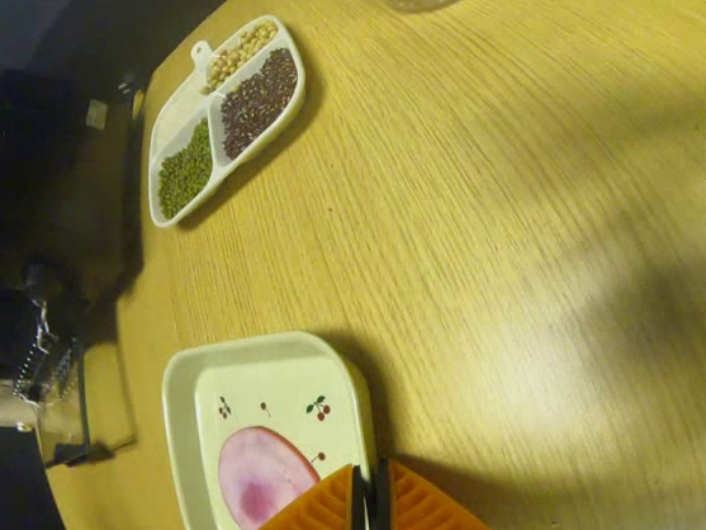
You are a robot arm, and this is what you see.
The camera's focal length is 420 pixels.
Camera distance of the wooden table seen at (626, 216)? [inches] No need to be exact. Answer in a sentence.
The camera sees the wooden table seen at (626, 216) at a depth of 4 in.
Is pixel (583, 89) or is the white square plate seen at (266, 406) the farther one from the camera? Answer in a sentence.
Of the two, pixel (583, 89) and the white square plate seen at (266, 406), the farther is the white square plate seen at (266, 406).
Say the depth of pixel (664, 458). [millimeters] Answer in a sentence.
From the lens, pixel (664, 458) is about 81 mm away.
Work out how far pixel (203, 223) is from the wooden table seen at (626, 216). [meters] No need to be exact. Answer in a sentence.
The wooden table seen at (626, 216) lies at a distance from pixel (203, 223) of about 0.23 m.
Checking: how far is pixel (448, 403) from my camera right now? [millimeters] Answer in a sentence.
Pixel (448, 403) has a depth from the camera of 130 mm.
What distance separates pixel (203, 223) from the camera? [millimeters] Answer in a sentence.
The distance between the lens and pixel (203, 223) is 248 mm.
